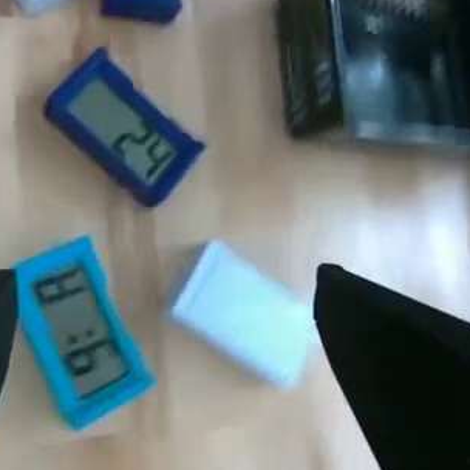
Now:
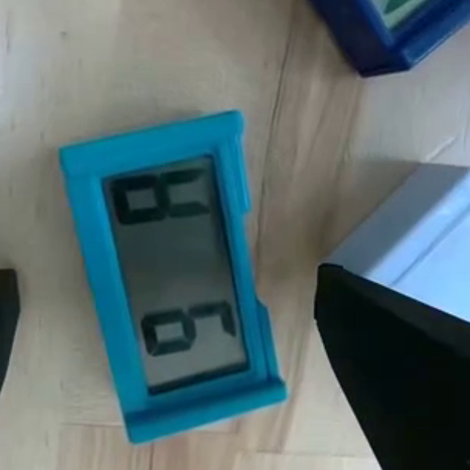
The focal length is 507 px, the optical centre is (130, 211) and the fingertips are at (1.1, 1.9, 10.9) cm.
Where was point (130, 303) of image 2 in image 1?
[56, 349]
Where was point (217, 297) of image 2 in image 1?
[101, 337]
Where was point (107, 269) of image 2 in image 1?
[40, 331]
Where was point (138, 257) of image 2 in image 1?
[55, 321]
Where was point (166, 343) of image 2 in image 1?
[80, 368]
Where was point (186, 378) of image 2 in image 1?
[96, 388]
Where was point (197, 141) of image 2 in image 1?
[73, 253]
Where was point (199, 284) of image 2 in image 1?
[90, 331]
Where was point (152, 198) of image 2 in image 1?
[55, 288]
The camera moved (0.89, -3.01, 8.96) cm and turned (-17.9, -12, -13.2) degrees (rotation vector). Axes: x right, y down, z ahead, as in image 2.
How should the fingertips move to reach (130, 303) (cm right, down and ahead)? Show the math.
Match in image 1: (56, 349)
Lens distortion: small
With the camera's turn undone = (56, 349) rotated by (17.9, 12, 13.2) degrees = (153, 180)
Disparity in y = 180 - 303 = -123 px
Pixels from centre = 180 - 211 = -31 px
Depth = (focal length · move down - pixels from centre · move ahead) / disparity = (507 · (-3.01) - (-31) · 8.96) / (-123) = (-1526.07 - (-277.76)) / (-123) = -1248.31 / (-123) = 10.1 cm
Right of the camera = (x - centre x) · depth / focal length = (130 - 130) · 10.1 / 507 = 0.0 cm
Down from the camera = (y - centre y) · depth / focal length = (303 - 211) · 10.1 / 507 = 1.8 cm
From the fingertips = (right, down, depth) - fingertips = (0.0, 1.8, 10.1) - (1.1, 1.9, 10.9) = (-1.1, -0.1, -0.8) cm
Is that point where the fingertips would close? yes
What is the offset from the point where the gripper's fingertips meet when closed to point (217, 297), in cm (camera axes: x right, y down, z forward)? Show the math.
Match in image 1: (101, 337)
Lens distortion: small
With the camera's turn undone = (101, 337) rotated by (17.9, 12, 13.2) degrees = (198, 180)
Disparity in y = 180 - 297 = -117 px
Pixels from centre = 180 - 211 = -31 px
Depth = (focal length · move down - pixels from centre · move ahead) / disparity = (507 · (-3.01) - (-31) · 8.96) / (-117) = (-1526.07 - (-277.76)) / (-117) = -1248.31 / (-117) = 10.7 cm
Right of the camera = (x - centre x) · depth / focal length = (217 - 130) · 10.7 / 507 = 1.8 cm
Down from the camera = (y - centre y) · depth / focal length = (297 - 211) · 10.7 / 507 = 1.8 cm
From the fingertips = (right, down, depth) - fingertips = (1.8, 1.8, 10.7) - (1.1, 1.9, 10.9) = (0.7, -0.1, -0.2) cm
Is that point where the fingertips would close? yes
